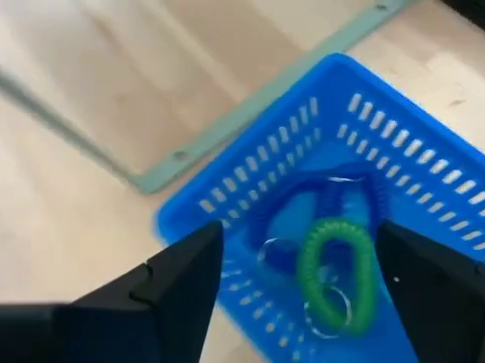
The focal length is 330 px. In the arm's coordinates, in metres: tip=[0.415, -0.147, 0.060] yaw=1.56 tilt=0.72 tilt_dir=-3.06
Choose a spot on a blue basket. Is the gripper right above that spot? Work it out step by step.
Blue basket: pixel (342, 120)
Where the gripper would land: (303, 255)
Error right in the image ~ 0.022 m
Error up in the image ~ 0.071 m
Image right, in the arm's axes = (cos(yaw), sin(yaw)) = (cos(1.56), sin(1.56)) = (0.011, 1.000)
Image up, in the arm's axes = (-sin(yaw), cos(yaw)) = (-1.000, 0.011)
Move = error right * image right + error up * image up = 0.022 * (0.011, 1.000) + 0.071 * (-1.000, 0.011) = (-0.071, 0.023) m
Goal = tip + move = (0.415, -0.147) + (-0.071, 0.023) = (0.344, -0.124) m
Distance to move = sqrt((-0.071)**2 + 0.023**2) = 0.075 m
Lined up (within 0.02 m)? 0.075 >= 0.02, so no
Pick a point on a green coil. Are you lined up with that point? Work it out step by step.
Green coil: pixel (330, 228)
Where the gripper would land: (303, 255)
Error right in the image ~ 0.013 m
Error up in the image ~ 0.011 m
Image right, in the arm's axes = (cos(yaw), sin(yaw)) = (cos(1.56), sin(1.56)) = (0.011, 1.000)
Image up, in the arm's axes = (-sin(yaw), cos(yaw)) = (-1.000, 0.011)
Move = error right * image right + error up * image up = 0.013 * (0.011, 1.000) + 0.011 * (-1.000, 0.011) = (-0.011, 0.013) m
Goal = tip + move = (0.415, -0.147) + (-0.011, 0.013) = (0.404, -0.134) m
Distance to move = sqrt((-0.011)**2 + 0.013**2) = 0.017 m
Lined up (within 0.02 m)? 0.017 < 0.02, so yes
